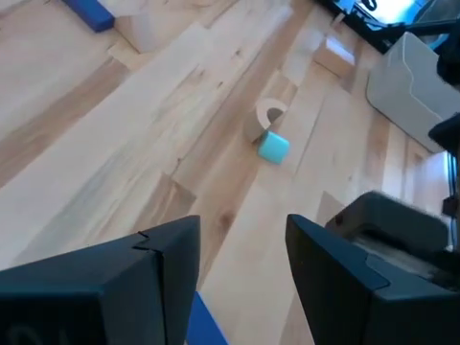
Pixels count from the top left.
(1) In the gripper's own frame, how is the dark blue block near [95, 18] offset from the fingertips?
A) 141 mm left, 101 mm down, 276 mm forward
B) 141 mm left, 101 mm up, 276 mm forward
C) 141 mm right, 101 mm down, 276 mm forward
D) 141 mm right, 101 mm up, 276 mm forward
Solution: B
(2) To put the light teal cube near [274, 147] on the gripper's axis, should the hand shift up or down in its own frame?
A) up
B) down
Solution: B
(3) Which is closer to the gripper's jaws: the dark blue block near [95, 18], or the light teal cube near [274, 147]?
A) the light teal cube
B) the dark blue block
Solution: A
